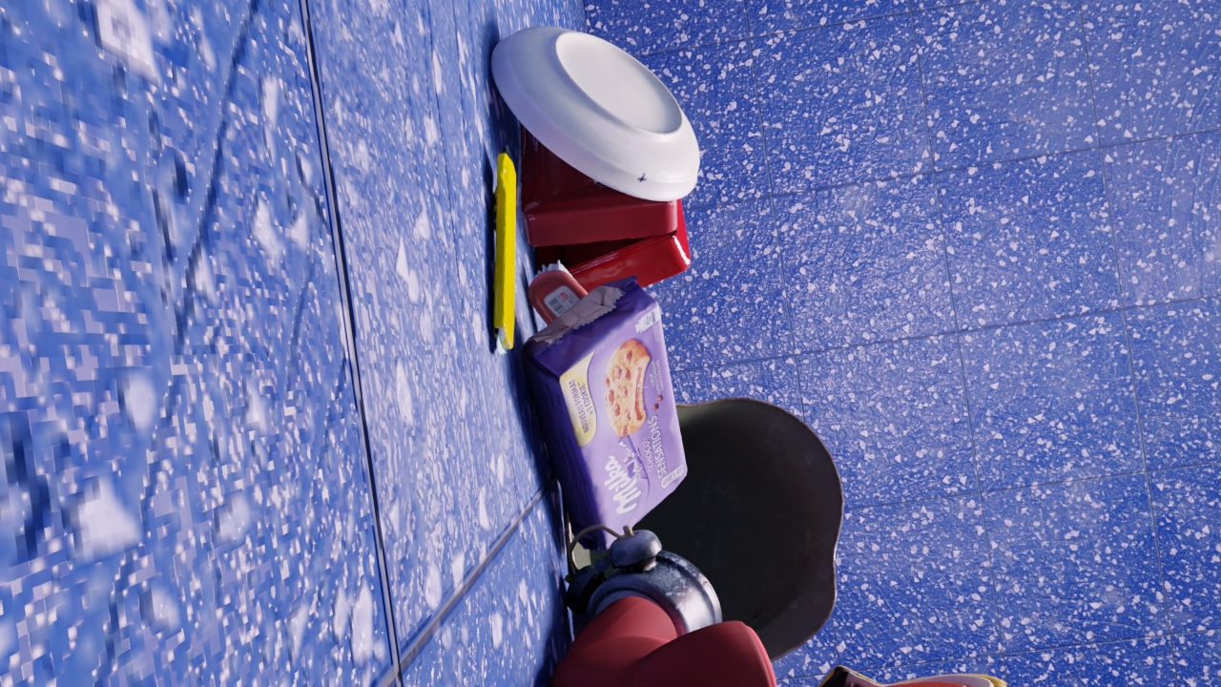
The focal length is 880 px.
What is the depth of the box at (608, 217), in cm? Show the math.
Opposite edges: (520, 188), (689, 266)
True size across the line of sight ≈ 15.9 cm
Size in the image = √((689 - 520)² + (266 - 188)²) = 186 px
Distance = focal length × true size / size in the image = 880 × 15.9 / 186 = 75.2 cm
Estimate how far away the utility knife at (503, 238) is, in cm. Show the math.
Opposite edges: (506, 153), (503, 349)
True size across the line of sight ≈ 11.8 cm
Size in the image = √((506 - 503)² + (349 - 153)²) = 196 px
Distance = focal length × true size / size in the image = 880 × 11.8 / 196 = 53.0 cm
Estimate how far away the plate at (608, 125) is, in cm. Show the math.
Opposite edges: (496, 45), (697, 179)
True size across the line of sight ≈ 18.2 cm
Size in the image = √((697 - 496)² + (179 - 45)²) = 242 px
Distance = focal length × true size / size in the image = 880 × 18.2 / 242 = 66.2 cm
